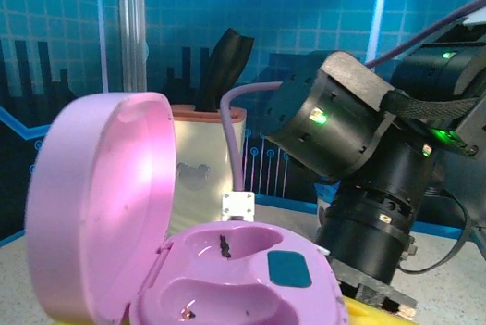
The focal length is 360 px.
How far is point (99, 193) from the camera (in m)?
0.063
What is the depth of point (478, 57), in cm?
20.8
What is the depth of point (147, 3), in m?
0.772
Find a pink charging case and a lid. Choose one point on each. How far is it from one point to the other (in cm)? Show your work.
Pink charging case: at (237, 315), depth ≈ 6.8 cm
Lid: at (100, 199), depth ≈ 6.4 cm
Difference across the image ≈ 3.3 cm
Depth difference = 6.8 − 6.4 = 0.4 cm
Total distance = √(difference across the image² + depth difference²) = √(3.3² + 0.4²) = 3.3 cm
